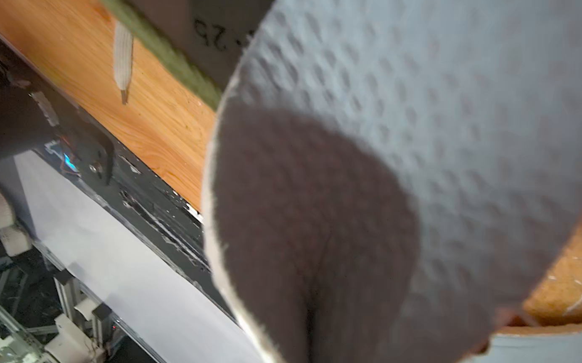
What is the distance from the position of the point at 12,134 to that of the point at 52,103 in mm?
48

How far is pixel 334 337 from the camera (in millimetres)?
76

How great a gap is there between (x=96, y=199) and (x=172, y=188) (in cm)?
17.5

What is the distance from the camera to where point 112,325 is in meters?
0.70

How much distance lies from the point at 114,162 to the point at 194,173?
0.13m

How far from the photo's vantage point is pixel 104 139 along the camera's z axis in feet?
1.04

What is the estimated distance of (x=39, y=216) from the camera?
57.2 centimetres

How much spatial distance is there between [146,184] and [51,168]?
0.689 feet

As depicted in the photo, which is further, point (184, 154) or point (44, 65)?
point (44, 65)

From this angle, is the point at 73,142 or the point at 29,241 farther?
the point at 29,241

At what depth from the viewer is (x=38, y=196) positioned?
0.52 meters

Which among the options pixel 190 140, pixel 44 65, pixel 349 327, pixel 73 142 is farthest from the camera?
pixel 73 142

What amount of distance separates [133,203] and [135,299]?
0.26 m

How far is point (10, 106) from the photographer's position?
11.85 inches

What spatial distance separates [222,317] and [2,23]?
390 millimetres

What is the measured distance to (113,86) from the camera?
0.877 feet

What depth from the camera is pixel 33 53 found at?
0.31 metres

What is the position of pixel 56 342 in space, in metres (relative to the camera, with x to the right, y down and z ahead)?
(-0.644, 0.415, 0.845)

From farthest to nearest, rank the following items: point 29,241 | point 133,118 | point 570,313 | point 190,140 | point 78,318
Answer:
1. point 78,318
2. point 29,241
3. point 133,118
4. point 190,140
5. point 570,313

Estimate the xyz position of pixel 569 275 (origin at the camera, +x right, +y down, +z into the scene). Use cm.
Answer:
(15.0, 4.7, 14.3)

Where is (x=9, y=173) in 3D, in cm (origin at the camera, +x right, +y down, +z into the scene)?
(-49.8, -1.3, 54.1)

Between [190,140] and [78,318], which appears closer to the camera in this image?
[190,140]

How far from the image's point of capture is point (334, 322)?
3.06 inches
